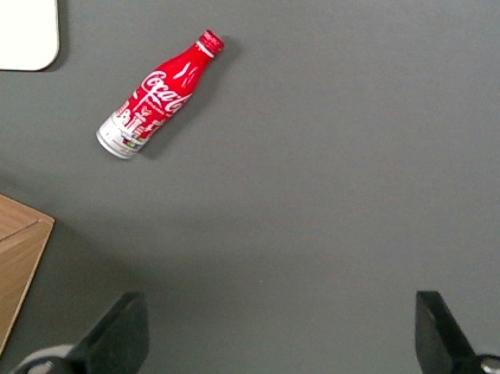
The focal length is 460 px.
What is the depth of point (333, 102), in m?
0.583
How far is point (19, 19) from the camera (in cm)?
56.5
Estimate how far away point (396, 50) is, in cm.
57.2
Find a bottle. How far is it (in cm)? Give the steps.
Position in the image: (166, 89)
Edges: (107, 150), (217, 37)
Apparent span = √((217 - 107)² + (150 - 37)²) = 158 px
True span ≈ 18.7 cm
Distance from the camera = focal length · true span / apparent span = 460 · 18.7 / 158 = 54.4 cm
